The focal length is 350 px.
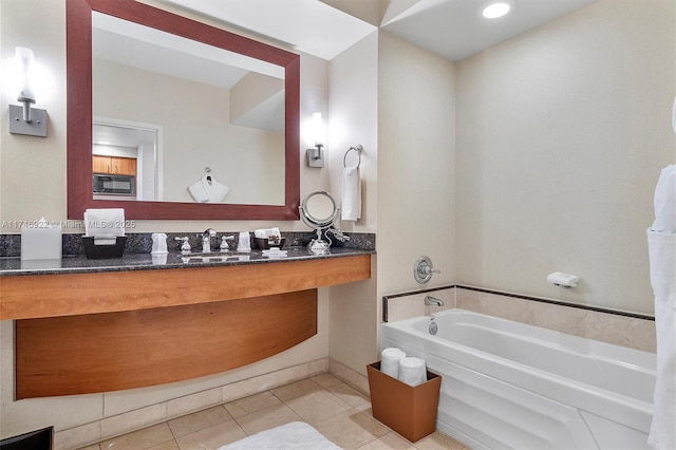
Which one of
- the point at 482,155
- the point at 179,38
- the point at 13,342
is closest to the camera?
the point at 13,342

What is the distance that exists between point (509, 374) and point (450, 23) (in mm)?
1998

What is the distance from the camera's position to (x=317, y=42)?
2416mm

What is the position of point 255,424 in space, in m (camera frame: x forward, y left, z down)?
(1.93, 0.45, 1.09)

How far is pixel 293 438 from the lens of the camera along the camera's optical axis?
177 centimetres

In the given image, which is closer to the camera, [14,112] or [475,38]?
[14,112]

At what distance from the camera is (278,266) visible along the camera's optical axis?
5.86ft

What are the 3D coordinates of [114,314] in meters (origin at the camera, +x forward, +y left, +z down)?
(1.77, 1.12, 0.45)

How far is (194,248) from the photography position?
2.08 metres

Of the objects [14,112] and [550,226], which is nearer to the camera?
[14,112]

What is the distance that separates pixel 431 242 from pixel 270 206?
3.81 feet

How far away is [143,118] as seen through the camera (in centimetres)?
195

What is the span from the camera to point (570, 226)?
2057 mm

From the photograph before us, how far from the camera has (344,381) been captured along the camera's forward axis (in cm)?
244

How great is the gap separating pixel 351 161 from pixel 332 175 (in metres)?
0.23

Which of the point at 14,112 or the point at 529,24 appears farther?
the point at 529,24

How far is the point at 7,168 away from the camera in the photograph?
1.60 meters

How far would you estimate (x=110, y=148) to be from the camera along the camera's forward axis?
6.11 feet

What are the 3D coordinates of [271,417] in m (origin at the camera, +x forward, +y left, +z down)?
(1.99, 0.37, 1.09)

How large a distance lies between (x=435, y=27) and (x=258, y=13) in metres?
1.10

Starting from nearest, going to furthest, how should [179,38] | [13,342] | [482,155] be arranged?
[13,342], [179,38], [482,155]

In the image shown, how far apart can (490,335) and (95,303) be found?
215 centimetres

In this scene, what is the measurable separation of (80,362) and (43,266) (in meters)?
0.65
